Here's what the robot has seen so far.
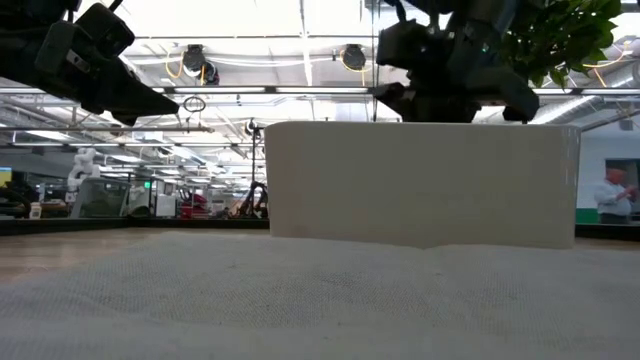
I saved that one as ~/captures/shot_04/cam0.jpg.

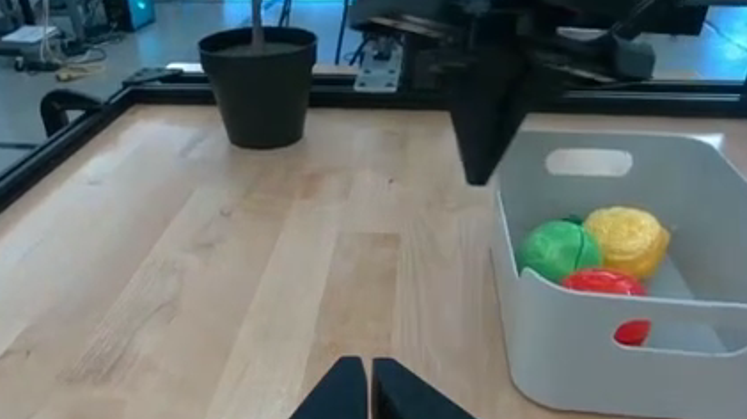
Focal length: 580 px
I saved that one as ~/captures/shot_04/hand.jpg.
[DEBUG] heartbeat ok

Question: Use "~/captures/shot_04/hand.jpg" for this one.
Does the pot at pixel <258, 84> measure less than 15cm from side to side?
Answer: yep

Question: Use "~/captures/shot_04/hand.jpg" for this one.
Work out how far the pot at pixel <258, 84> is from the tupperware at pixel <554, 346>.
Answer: The Euclidean distance from the pot at pixel <258, 84> to the tupperware at pixel <554, 346> measures 39.3cm.

